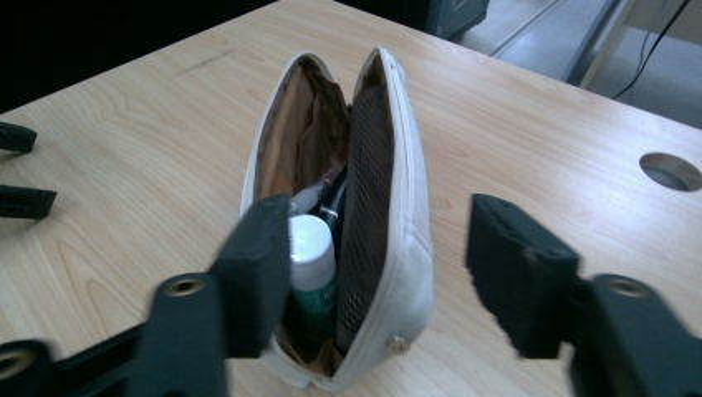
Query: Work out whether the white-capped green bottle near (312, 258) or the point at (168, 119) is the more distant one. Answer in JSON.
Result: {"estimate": "point at (168, 119)"}
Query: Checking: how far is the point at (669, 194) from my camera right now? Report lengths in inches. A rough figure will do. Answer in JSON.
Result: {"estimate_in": 12}
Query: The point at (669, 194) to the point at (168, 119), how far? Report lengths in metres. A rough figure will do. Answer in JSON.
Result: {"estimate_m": 0.47}
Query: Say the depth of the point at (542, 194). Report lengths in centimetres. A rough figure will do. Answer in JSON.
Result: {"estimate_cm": 30}
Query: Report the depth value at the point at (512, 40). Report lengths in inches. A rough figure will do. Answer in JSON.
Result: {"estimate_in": 71}
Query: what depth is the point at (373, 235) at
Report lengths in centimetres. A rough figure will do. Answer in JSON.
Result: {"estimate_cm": 17}
